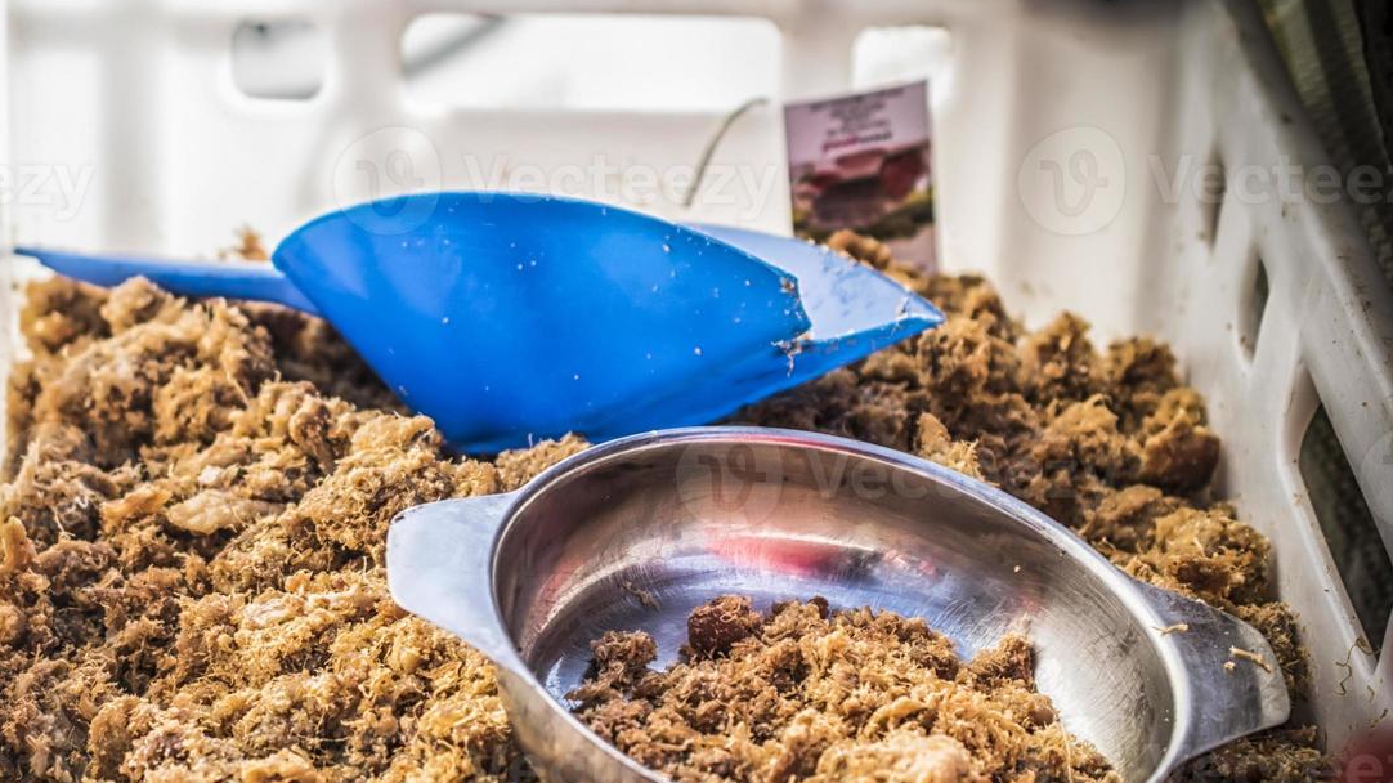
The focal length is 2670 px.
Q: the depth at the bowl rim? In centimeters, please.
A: 63.5 cm
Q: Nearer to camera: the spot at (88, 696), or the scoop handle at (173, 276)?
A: the spot at (88, 696)
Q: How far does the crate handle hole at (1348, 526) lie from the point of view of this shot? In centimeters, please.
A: 68.6 cm
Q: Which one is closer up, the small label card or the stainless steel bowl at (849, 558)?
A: the stainless steel bowl
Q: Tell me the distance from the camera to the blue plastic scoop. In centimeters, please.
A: 70.0 cm
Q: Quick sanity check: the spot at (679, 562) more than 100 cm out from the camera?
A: no
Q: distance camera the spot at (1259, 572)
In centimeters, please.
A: 65.5 cm
